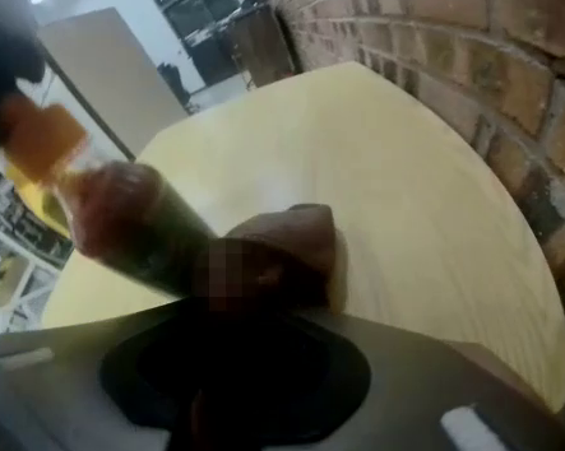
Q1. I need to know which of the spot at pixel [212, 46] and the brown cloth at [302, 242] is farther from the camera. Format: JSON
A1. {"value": "spot at pixel [212, 46]"}

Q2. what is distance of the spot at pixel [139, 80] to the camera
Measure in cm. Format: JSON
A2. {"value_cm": 110.0}

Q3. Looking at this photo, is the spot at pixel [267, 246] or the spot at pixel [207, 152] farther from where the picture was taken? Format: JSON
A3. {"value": "spot at pixel [207, 152]"}

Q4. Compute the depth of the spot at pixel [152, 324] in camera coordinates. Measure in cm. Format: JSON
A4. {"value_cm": 6.1}

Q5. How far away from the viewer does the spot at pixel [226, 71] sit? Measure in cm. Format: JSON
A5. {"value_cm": 358.2}

